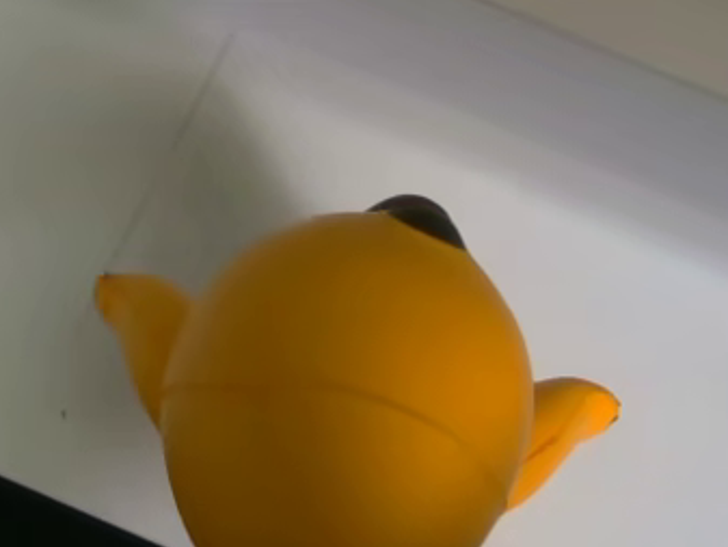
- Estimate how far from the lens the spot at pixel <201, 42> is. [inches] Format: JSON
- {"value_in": 8.8}
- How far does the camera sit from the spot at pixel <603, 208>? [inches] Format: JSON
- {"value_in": 9.0}
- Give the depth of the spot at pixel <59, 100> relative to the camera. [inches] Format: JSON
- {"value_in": 8.1}
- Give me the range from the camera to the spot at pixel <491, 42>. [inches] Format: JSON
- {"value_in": 9.5}
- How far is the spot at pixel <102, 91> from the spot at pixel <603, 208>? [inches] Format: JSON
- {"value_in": 6.3}
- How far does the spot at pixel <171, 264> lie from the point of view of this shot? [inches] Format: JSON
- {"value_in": 7.7}
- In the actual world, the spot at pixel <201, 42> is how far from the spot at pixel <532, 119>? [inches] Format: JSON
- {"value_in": 4.3}
